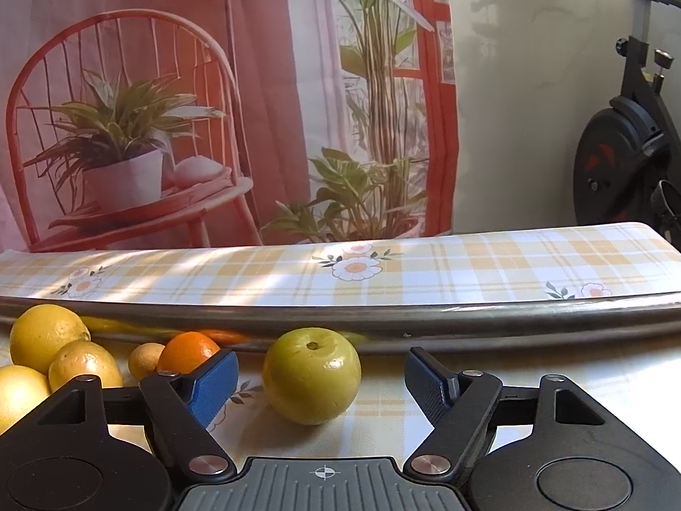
### Should a gripper that must stay clear of the orange at (187,351) avoid moving left from the yellow-green round fruit at (311,370), as seen by the camera?
yes

### If you widened the canvas to add room next to the yellow-green round fruit at (311,370) on the side away from the orange at (187,351), which edge would you extend, right or left?
right

